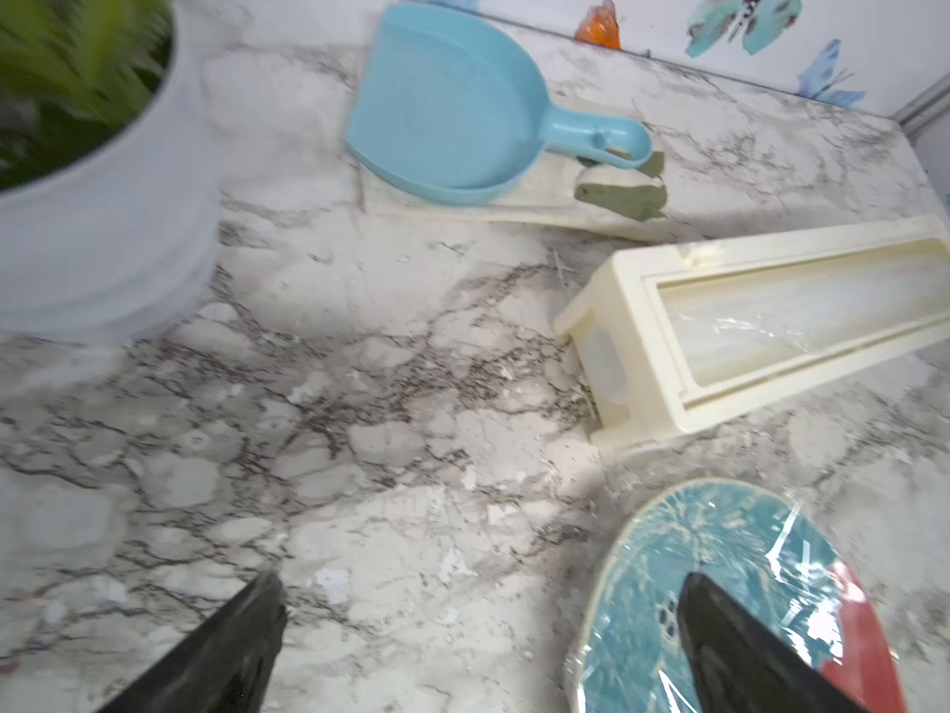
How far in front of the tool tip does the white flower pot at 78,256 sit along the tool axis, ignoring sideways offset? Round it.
6 centimeters
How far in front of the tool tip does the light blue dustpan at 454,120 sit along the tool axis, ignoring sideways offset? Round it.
27 centimeters
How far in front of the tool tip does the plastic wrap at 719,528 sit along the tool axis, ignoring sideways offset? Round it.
11 centimeters
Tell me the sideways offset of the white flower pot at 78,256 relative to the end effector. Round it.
12 centimeters left
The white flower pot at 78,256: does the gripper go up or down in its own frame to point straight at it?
up
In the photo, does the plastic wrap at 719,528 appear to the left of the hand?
no
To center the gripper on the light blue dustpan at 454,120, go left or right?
left
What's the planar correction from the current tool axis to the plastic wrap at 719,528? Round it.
15 centimeters right and 11 centimeters down
